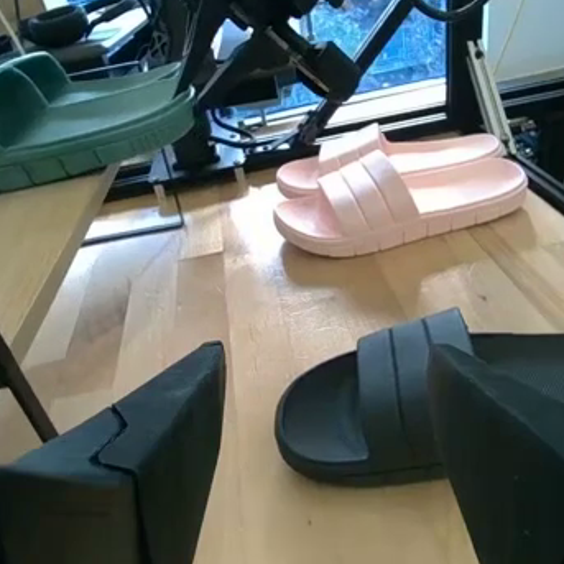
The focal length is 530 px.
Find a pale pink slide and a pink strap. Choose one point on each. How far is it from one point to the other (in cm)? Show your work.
Pale pink slide: at (377, 208), depth ≈ 49.3 cm
Pink strap: at (339, 150), depth ≈ 59.3 cm
Gap across the image ≈ 8.1 cm
Depth gap = 59.3 - 49.3 = 10.0 cm
Straight-line distance = √(gap across the image² + depth gap²) = √(8.1² + 10.0²) = 12.9 cm
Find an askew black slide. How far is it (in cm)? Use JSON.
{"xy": [354, 429], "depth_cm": 31.0}
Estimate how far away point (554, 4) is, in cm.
301.0
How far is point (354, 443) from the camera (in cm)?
30.3
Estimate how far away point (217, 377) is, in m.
0.094
